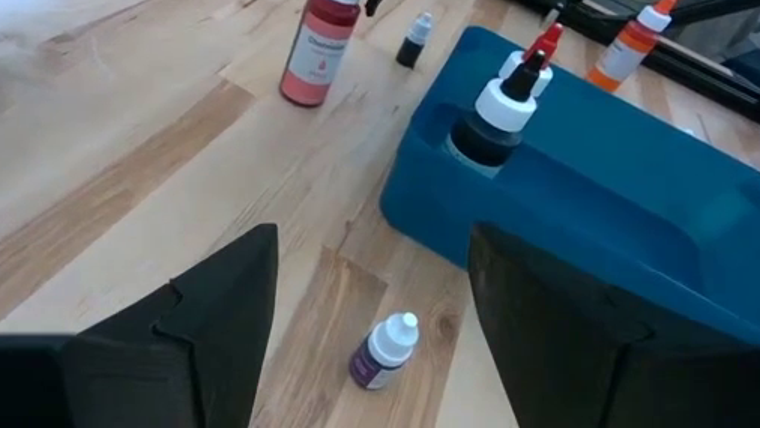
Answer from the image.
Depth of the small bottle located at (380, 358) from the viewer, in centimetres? 20.0 cm.
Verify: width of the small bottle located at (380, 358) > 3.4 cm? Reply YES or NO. NO.
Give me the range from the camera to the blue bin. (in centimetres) 40.1 cm.
